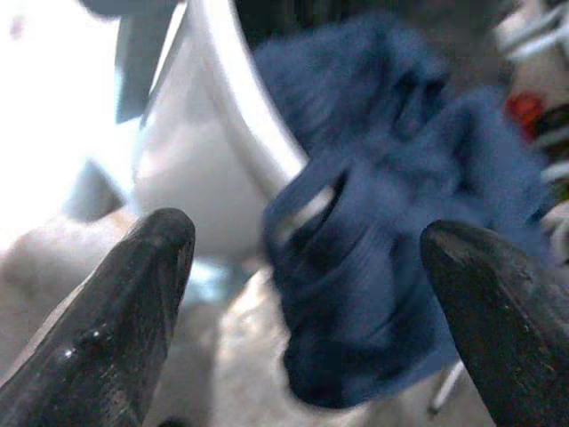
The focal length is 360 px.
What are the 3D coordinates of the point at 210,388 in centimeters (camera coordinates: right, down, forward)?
(-14.8, 34.0, 69.8)

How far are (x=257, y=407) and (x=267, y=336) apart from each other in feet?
0.467

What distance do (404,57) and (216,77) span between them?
0.095m

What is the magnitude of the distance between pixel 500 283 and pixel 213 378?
2.410ft

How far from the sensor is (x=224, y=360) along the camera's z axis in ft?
2.376

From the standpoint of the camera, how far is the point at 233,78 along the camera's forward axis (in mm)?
137

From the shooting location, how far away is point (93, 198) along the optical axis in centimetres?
57.1

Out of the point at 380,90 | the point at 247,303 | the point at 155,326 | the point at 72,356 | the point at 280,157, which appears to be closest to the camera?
the point at 72,356

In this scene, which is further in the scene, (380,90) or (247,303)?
(247,303)

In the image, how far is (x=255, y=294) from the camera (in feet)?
2.608

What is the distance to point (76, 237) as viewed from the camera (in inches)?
24.04

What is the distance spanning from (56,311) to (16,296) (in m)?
0.624

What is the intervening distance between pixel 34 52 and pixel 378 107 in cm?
69.3

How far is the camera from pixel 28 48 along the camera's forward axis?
620 millimetres

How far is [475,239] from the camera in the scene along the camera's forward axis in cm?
7.9

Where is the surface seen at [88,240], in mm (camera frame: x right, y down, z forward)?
(-342, 47, 621)

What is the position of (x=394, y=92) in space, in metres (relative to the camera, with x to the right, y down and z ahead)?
(0.055, -0.061, 0.182)

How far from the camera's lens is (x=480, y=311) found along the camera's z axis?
0.074 metres

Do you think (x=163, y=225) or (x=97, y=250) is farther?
(x=97, y=250)

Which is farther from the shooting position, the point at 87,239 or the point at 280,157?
the point at 87,239

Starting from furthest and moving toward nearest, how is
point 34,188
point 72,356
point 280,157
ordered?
point 34,188 → point 280,157 → point 72,356

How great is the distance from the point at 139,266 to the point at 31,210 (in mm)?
639

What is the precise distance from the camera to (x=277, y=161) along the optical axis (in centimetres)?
13.4
